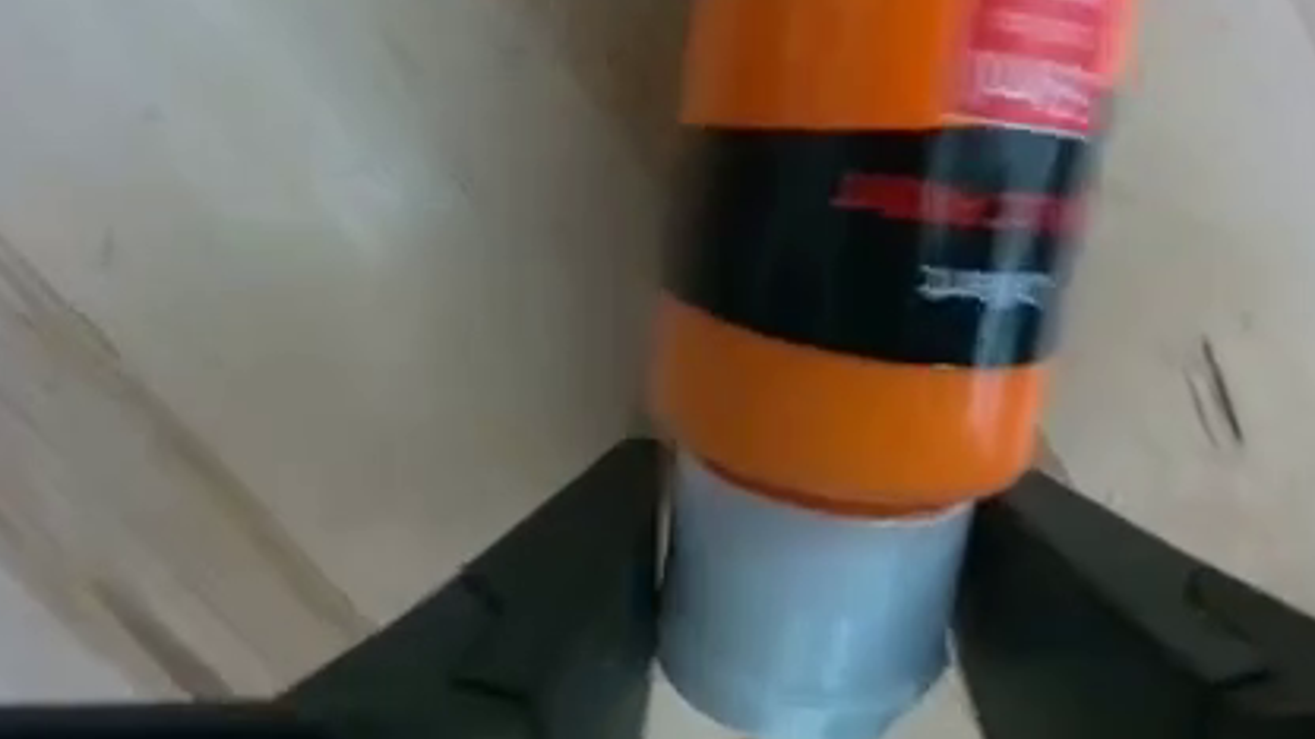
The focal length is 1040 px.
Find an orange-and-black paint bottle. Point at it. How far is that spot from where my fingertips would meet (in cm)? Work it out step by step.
Where the fingertips would meet: at (823, 495), depth ≈ 10.9 cm
Orange-and-black paint bottle: at (911, 11), depth ≈ 7.0 cm
Forward = object depth - fingertip depth = 7.0 - 10.9 = -3.9 cm
Right of the fingertips ≈ 0.2 cm
Down from the fingertips ≈ -3.9 cm
Total distance = √(forward² + right² + down²) = √((-3.9)² + 0.2² + (-3.9)²) = 5.5 cm
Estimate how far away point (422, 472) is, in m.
0.11
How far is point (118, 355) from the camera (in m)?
0.10
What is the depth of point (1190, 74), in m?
0.11
